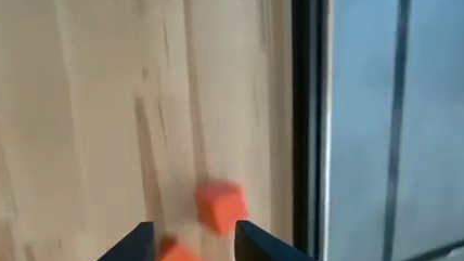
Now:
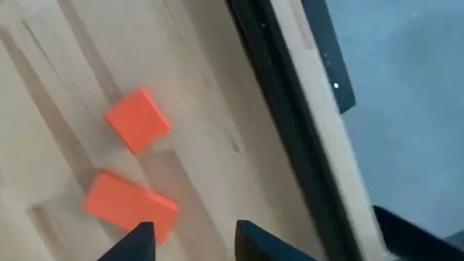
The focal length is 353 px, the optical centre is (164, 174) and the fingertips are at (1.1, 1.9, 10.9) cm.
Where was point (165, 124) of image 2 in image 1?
[238, 214]
